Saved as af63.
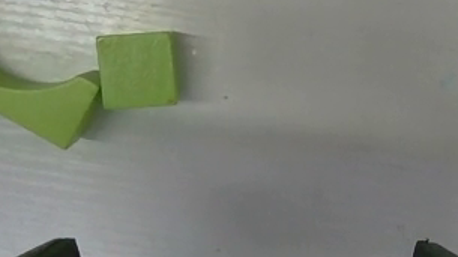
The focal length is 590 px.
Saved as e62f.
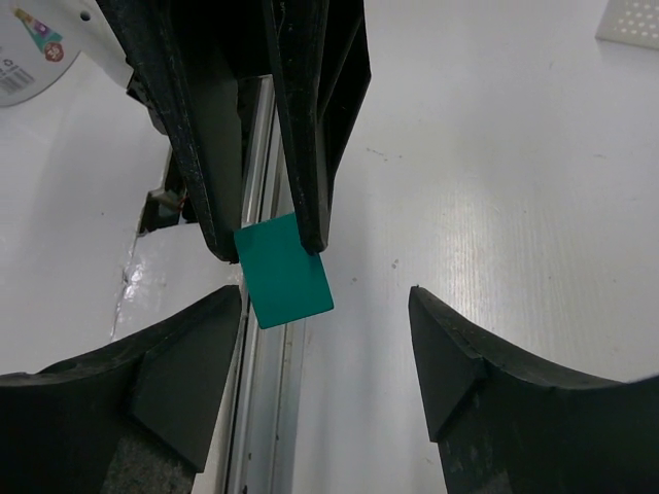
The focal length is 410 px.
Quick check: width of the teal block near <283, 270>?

It's about 2.6cm across.

